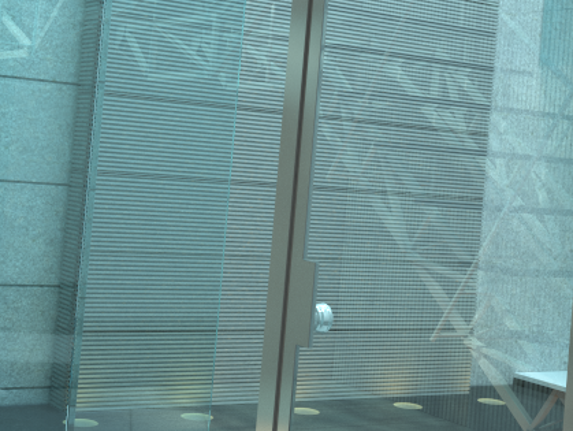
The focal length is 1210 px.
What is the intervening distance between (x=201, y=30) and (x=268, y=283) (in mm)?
607

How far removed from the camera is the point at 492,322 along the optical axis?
1.63m

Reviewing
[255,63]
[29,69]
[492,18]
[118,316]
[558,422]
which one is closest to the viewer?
[558,422]

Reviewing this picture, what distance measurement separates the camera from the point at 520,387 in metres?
1.58

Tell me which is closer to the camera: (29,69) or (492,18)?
(492,18)

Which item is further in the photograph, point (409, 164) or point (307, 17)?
point (307, 17)

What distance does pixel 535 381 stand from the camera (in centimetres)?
156

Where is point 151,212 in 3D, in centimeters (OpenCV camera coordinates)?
(-29, -1, 264)

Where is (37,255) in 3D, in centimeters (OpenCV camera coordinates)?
(-65, 10, 326)

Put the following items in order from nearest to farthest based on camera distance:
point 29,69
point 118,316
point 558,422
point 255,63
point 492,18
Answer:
point 558,422 < point 492,18 < point 255,63 < point 118,316 < point 29,69

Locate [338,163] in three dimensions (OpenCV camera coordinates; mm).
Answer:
(86, -86, 1990)

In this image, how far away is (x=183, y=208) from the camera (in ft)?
8.21

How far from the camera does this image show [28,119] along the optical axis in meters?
3.40

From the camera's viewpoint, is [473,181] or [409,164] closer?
[473,181]

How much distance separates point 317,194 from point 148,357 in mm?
742

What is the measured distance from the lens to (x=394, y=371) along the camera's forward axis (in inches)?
71.9

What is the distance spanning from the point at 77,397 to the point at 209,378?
0.70 m

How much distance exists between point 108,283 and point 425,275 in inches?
48.0

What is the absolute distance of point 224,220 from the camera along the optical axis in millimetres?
2339

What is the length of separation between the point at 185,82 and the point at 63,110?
724 mm

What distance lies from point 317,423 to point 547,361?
57 centimetres

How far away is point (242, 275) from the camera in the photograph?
2.27 m

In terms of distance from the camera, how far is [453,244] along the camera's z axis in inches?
67.5
